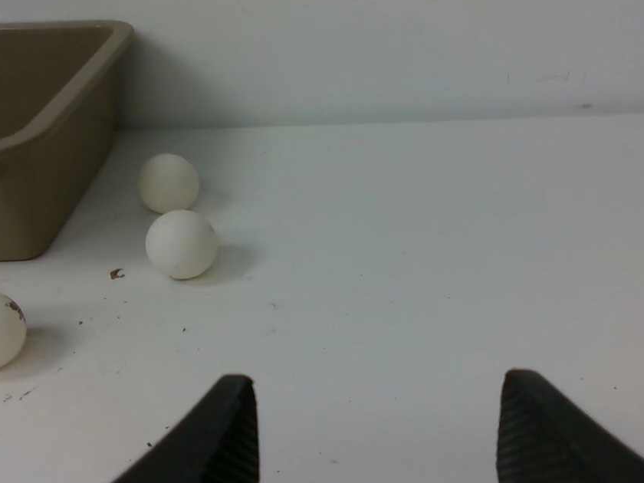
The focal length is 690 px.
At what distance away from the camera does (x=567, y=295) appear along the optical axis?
38.3 cm

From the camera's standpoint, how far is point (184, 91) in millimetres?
583

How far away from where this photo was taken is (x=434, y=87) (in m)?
0.57

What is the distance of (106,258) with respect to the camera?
1.444 feet

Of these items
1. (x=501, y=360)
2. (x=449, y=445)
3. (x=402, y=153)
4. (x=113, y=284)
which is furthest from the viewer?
(x=402, y=153)

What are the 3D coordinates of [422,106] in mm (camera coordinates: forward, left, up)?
(583, -85, 113)

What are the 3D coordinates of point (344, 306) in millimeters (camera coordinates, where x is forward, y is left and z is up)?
(387, -13, -36)

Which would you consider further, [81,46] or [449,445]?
[81,46]

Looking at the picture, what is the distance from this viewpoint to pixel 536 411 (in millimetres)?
98

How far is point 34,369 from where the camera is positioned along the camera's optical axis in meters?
0.36

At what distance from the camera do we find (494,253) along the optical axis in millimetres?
420

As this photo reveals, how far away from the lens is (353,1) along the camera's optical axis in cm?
53.7

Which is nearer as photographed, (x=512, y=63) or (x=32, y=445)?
(x=32, y=445)

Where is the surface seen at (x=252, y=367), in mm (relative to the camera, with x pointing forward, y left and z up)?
(352, 35, -64)

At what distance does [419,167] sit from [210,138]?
0.585 ft

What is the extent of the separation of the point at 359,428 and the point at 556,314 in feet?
0.43

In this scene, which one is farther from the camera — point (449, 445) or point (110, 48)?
point (110, 48)

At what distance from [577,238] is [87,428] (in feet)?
0.98

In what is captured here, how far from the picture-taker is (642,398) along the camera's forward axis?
318 mm

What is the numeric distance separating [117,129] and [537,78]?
354 mm

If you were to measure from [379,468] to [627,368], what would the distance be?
135 millimetres

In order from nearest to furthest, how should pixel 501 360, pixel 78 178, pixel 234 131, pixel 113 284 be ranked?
pixel 501 360 → pixel 113 284 → pixel 78 178 → pixel 234 131

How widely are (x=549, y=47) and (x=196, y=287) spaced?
344mm
